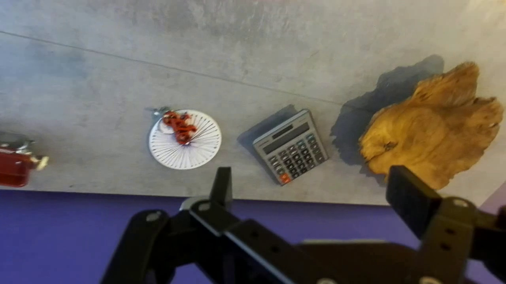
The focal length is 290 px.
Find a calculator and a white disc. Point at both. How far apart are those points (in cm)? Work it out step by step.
Calculator: at (292, 148), depth ≈ 48.5 cm
White disc: at (197, 152), depth ≈ 44.8 cm
Offset in the image plane ≈ 15.2 cm
Depth offset = 48.5 − 44.8 = 3.7 cm
Distance = √(offset in the image plane² + depth offset²) = √(15.2² + 3.7²) = 15.6 cm
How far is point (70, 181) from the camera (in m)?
0.424
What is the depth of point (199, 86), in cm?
39.6
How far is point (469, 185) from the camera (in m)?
0.749
